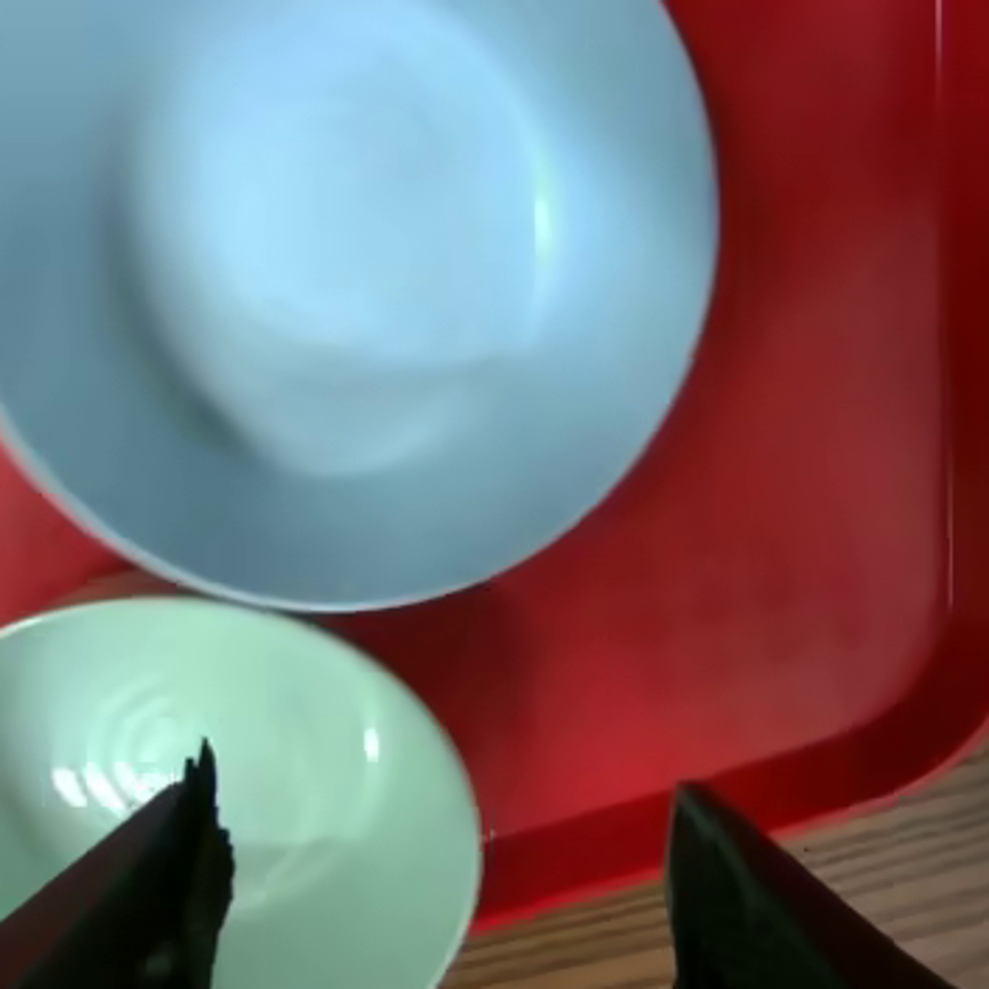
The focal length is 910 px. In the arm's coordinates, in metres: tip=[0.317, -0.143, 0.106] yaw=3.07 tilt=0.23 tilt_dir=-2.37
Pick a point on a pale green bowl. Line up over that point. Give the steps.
Pale green bowl: pixel (57, 718)
Where the gripper would land: (379, 586)
Gap right in the image ≈ -0.069 m
Gap up in the image ≈ -0.044 m
Image right, in the arm's axes = (cos(yaw), sin(yaw)) = (cos(3.07), sin(3.07)) = (-0.997, 0.072)
Image up, in the arm's axes = (-sin(yaw), cos(yaw)) = (-0.072, -0.997)
Move = gap right * image right + gap up * image up = -0.069 * (-0.997, 0.072) + (-0.044) * (-0.072, -0.997) = (0.072, 0.039) m
Goal = tip + move = (0.317, -0.143) + (0.072, 0.039) = (0.389, -0.104) m
Length of the move = sqrt(0.072^2 + 0.039^2) = 0.082 m
Lined up already (within 0.02 m)? 0.082 >= 0.02, so no
